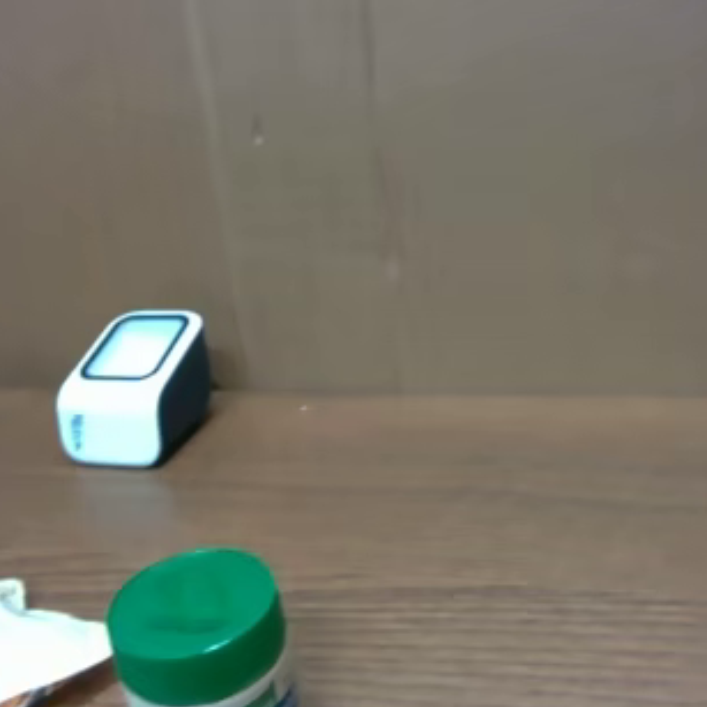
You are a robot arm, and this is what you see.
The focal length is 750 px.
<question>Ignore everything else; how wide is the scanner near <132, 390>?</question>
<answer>about 11.8 cm</answer>
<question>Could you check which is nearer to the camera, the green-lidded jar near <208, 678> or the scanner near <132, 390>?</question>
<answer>the green-lidded jar</answer>
